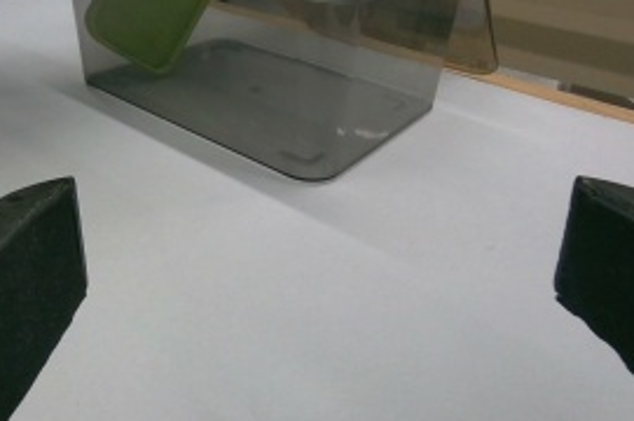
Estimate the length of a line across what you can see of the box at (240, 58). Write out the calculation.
Physical size ≈ 34.3 cm
Edges: (83, 58), (494, 58)
Apparent size = 494 - 83 = 411 px
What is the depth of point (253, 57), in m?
0.264
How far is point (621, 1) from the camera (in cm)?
120.9
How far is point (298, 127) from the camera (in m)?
0.265
